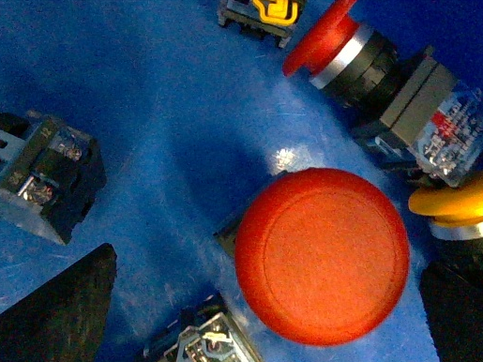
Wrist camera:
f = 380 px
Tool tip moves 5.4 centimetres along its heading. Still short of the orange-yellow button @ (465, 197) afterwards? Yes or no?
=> no
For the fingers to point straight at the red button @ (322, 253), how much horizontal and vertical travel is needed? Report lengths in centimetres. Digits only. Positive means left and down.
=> -0.9, -1.8
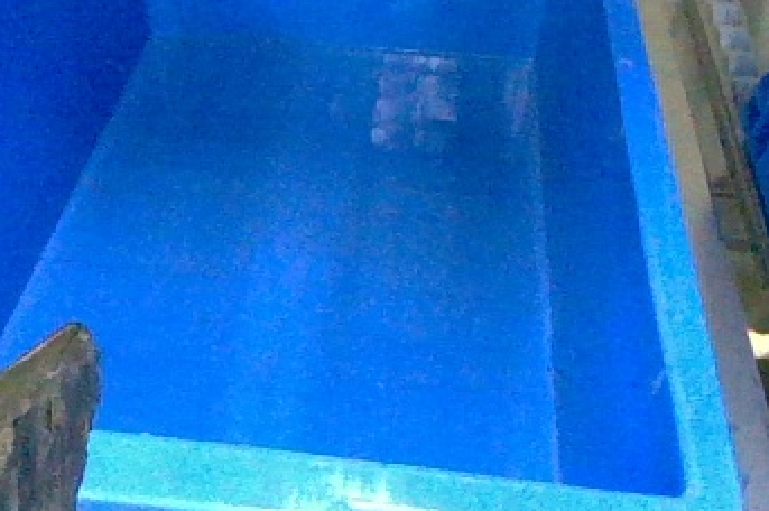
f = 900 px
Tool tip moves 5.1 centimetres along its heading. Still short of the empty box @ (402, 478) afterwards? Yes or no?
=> yes
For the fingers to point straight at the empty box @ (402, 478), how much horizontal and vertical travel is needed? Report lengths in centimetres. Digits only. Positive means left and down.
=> 0.2, 13.5
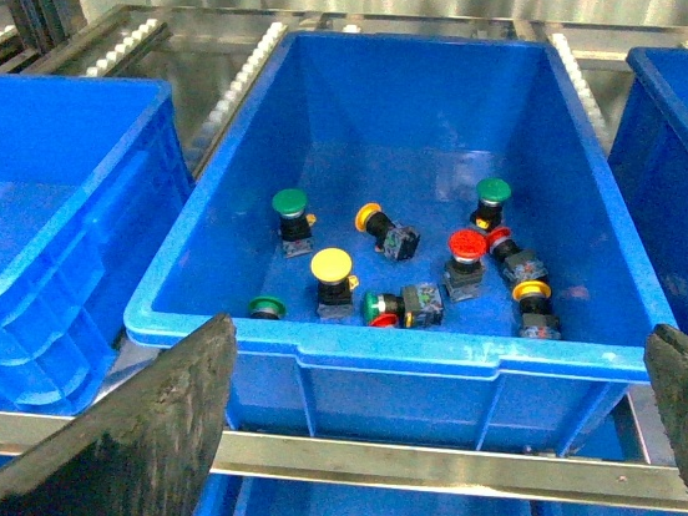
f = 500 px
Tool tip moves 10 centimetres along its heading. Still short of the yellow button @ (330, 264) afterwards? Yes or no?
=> yes
